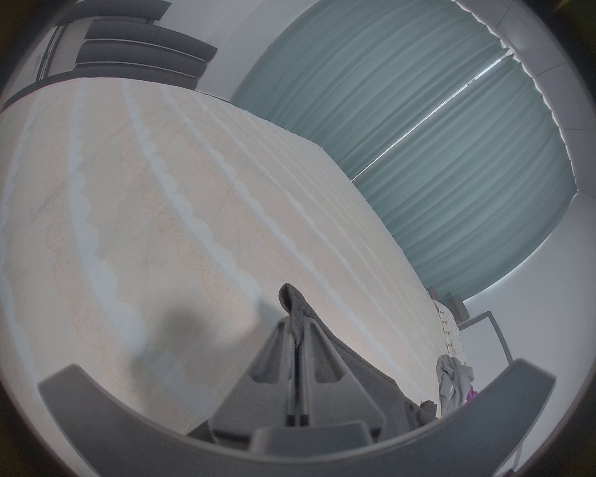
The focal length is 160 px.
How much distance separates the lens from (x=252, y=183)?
0.647 feet

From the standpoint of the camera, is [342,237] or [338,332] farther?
[342,237]

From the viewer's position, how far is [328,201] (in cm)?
36.9

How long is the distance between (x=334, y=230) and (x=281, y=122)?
1556 millimetres

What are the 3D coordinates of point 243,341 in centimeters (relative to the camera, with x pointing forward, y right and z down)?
(9.0, -3.5, 6.7)

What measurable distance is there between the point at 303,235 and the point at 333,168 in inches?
27.38

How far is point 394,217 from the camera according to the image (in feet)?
4.08

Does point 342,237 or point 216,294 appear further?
point 342,237

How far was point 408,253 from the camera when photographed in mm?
1284

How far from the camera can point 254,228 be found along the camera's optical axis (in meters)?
0.16

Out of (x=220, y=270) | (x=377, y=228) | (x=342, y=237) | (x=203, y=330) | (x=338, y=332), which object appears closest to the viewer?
(x=203, y=330)

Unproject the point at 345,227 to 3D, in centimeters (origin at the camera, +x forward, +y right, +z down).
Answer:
(34.8, 10.7, -2.4)

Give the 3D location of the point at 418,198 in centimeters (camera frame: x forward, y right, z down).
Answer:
(109.9, 99.1, -32.5)

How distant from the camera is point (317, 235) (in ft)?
0.77

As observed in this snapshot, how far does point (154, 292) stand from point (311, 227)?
0.20 meters

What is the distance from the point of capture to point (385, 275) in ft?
1.22

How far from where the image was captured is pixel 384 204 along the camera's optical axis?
124.2cm

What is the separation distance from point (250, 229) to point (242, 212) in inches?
0.83

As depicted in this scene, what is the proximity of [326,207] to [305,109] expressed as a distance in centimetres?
141.3

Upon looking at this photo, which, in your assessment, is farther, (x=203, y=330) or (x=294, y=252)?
(x=294, y=252)

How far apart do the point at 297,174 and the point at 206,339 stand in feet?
1.09

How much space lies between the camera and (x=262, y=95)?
51.64 inches

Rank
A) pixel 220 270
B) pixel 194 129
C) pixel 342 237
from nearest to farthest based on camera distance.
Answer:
pixel 220 270 < pixel 194 129 < pixel 342 237
